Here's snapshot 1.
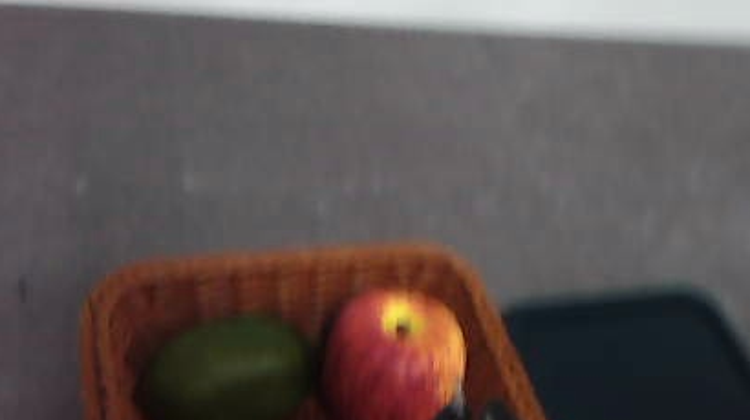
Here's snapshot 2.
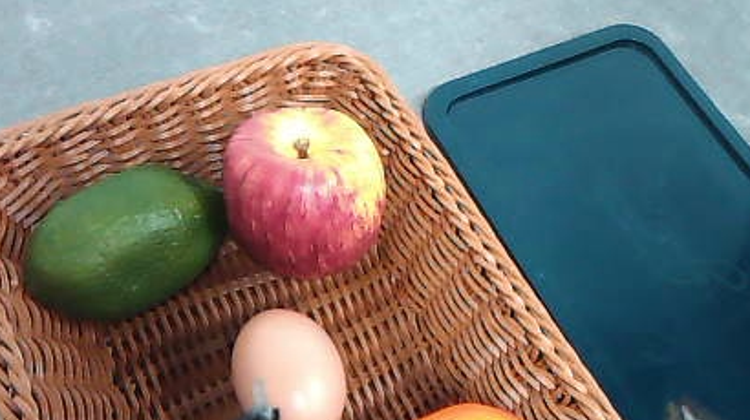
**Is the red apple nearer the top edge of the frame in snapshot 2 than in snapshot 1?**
Yes.

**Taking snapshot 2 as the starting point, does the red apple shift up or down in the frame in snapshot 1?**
Down.

